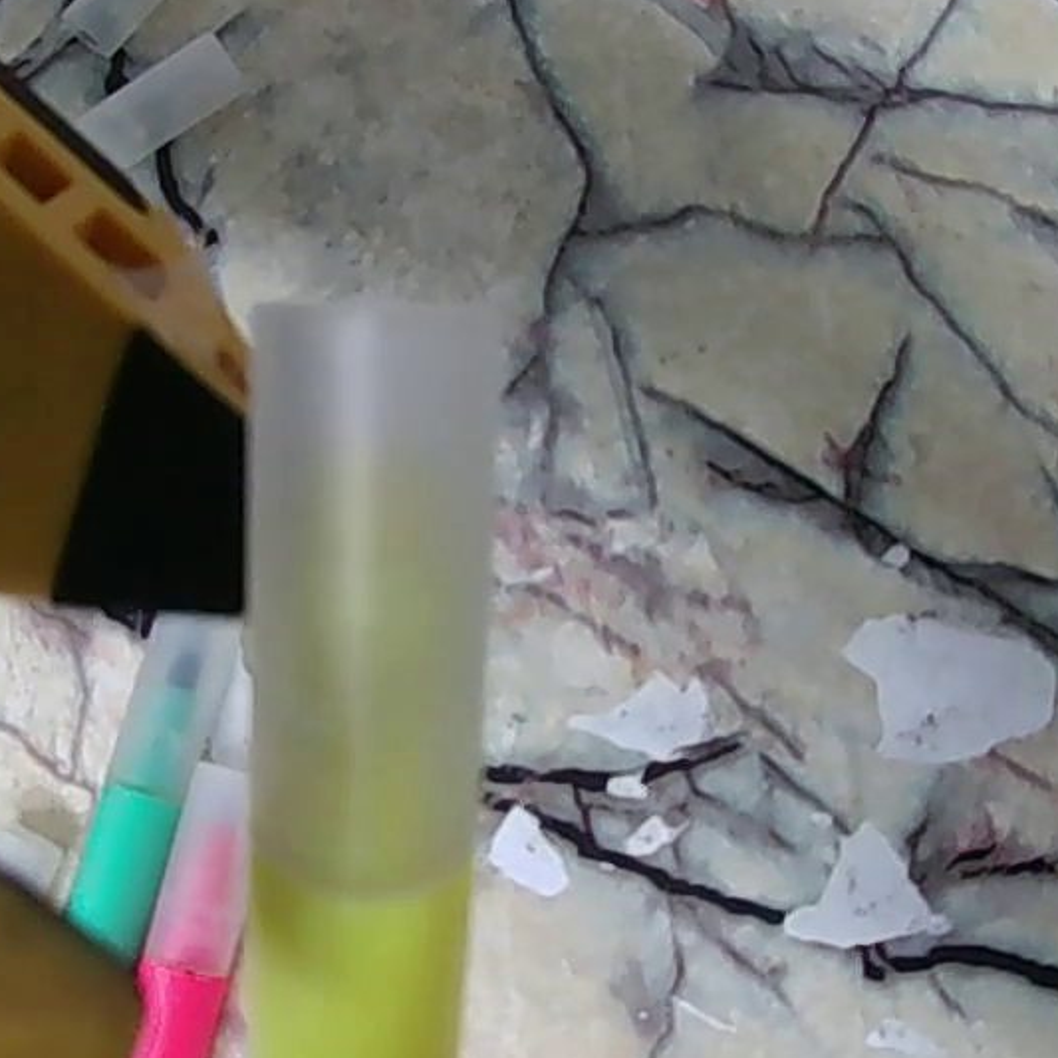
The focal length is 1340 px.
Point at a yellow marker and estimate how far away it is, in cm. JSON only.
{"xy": [372, 399], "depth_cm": 7.3}
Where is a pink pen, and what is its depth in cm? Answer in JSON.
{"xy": [187, 963], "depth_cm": 20.7}
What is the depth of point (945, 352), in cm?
21.5
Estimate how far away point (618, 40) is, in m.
0.256
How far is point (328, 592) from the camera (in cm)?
7.5
